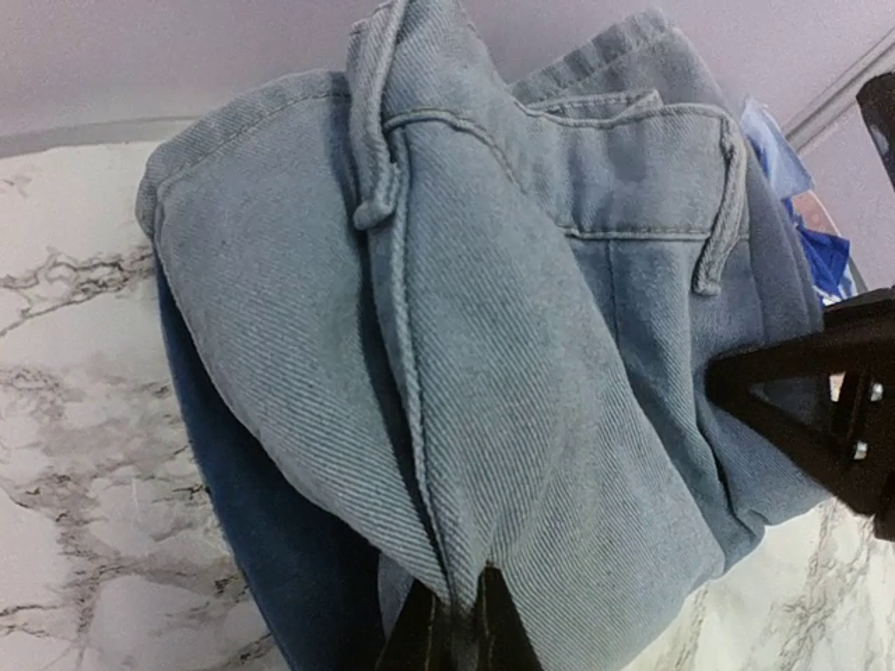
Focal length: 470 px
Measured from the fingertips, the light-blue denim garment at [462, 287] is 6.4 centimetres away.
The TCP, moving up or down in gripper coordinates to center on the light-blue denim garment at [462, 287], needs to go 6.0 centimetres up.
